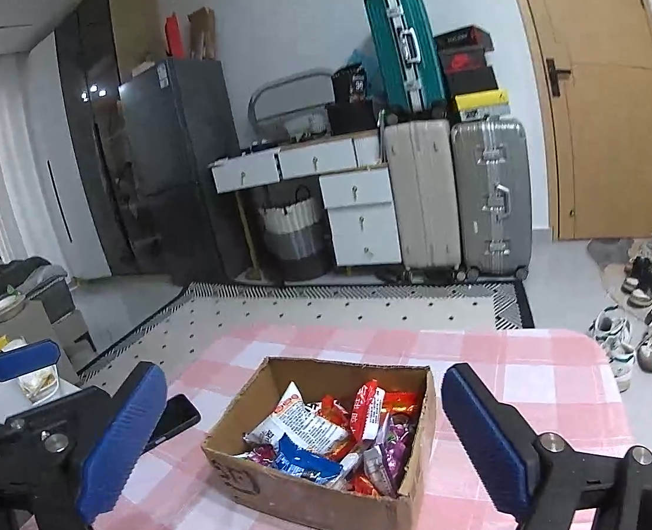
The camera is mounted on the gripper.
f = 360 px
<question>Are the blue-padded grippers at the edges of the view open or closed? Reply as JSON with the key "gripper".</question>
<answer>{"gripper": "open"}</answer>
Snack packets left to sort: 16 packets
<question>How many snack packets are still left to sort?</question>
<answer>There are 16 packets left to sort.</answer>
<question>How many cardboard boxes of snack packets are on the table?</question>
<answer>Just one</answer>
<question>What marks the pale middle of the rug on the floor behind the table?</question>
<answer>It is scattered with small dark spots.</answer>
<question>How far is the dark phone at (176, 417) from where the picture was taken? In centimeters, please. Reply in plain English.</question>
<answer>Estimated at 46 centimeters.</answer>
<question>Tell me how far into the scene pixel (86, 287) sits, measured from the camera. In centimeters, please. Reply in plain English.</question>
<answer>The depth is 284 centimeters.</answer>
